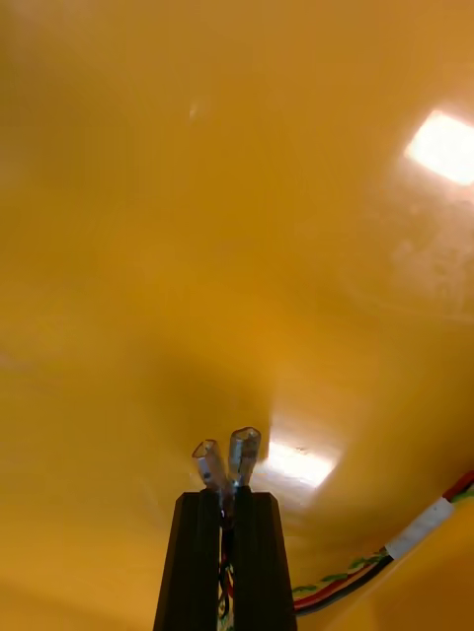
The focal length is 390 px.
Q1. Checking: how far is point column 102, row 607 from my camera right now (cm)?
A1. 14.9 centimeters

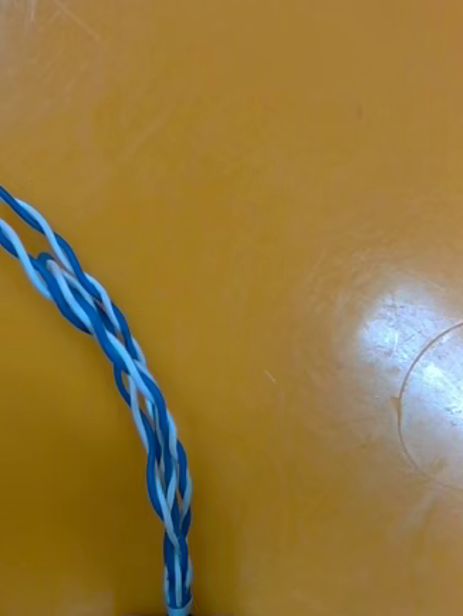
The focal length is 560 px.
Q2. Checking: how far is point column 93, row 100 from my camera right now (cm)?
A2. 8.7 centimeters

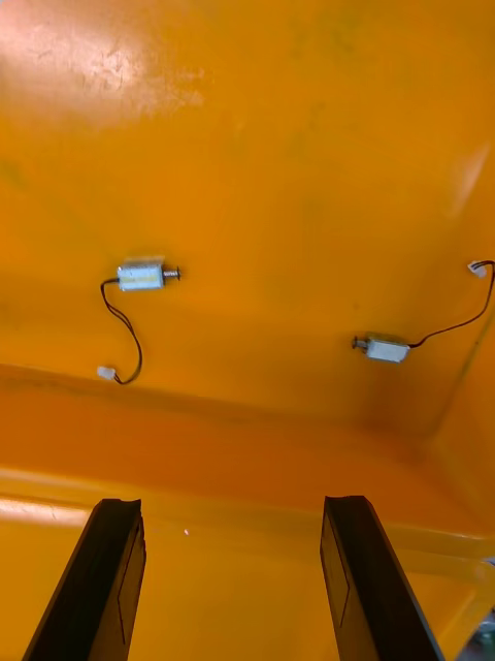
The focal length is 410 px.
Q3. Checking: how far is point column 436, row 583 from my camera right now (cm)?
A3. 22.4 centimeters

